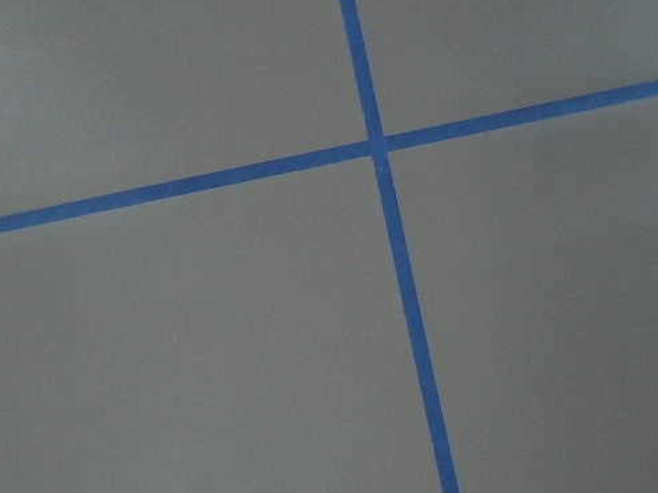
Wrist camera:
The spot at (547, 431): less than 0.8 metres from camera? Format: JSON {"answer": true}
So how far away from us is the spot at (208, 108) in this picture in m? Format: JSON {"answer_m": 0.402}
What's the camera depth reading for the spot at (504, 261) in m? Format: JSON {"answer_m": 0.380}
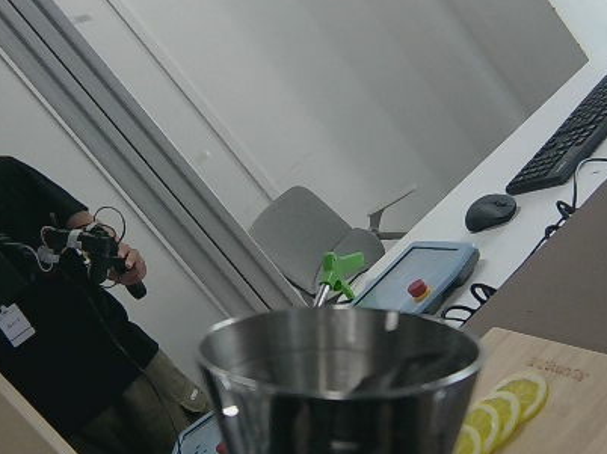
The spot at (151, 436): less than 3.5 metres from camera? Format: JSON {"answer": true}
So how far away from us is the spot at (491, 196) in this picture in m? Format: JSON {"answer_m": 1.234}
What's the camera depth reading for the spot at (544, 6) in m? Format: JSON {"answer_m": 2.279}
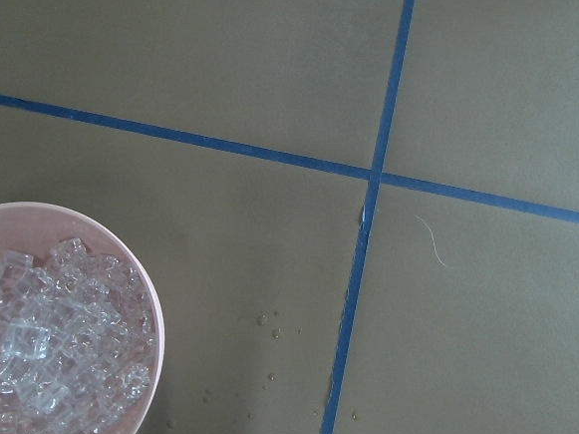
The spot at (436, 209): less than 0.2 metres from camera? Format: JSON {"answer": false}
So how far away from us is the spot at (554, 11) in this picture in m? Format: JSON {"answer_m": 0.445}
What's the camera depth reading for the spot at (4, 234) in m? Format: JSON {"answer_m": 0.359}
